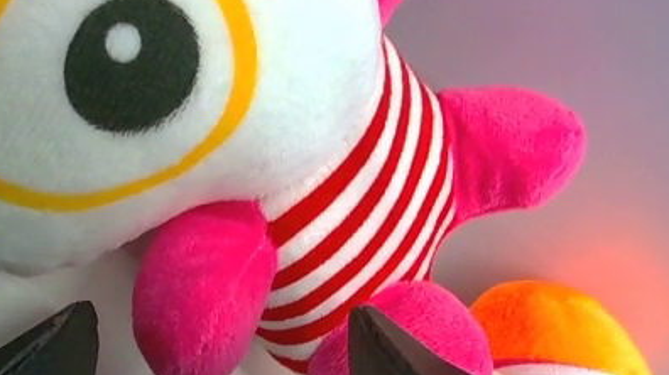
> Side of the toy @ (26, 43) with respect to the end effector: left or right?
Left.
